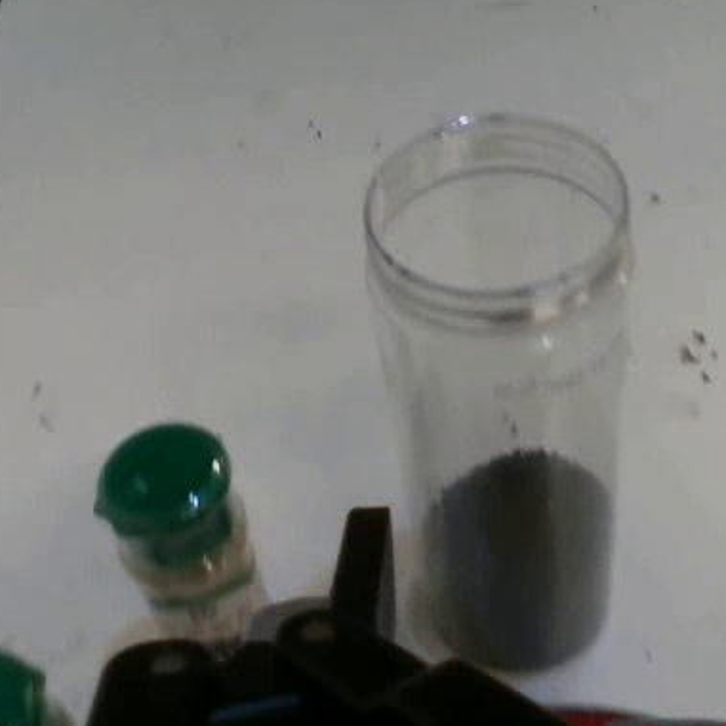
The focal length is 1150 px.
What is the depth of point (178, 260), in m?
0.53
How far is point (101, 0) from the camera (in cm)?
68.3
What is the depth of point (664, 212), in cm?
52.2
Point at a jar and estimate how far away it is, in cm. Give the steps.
Location: (498, 246)
Edge pixels: (391, 399), (621, 384)
Apparent size = sqrt((621 - 391)^2 + (399 - 384)^2) = 230 px
True size ≈ 5.9 cm
Depth = focal length * true size / apparent size = 1150 * 5.9 / 230 = 29.5 cm
